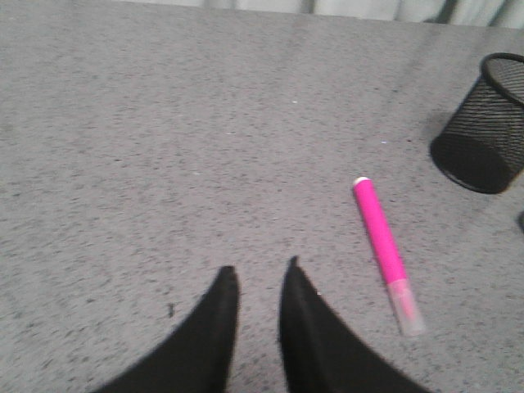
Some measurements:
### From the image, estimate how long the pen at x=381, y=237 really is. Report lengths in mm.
Probably 129 mm.

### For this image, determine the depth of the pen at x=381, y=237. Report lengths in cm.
Close to 30.4 cm.

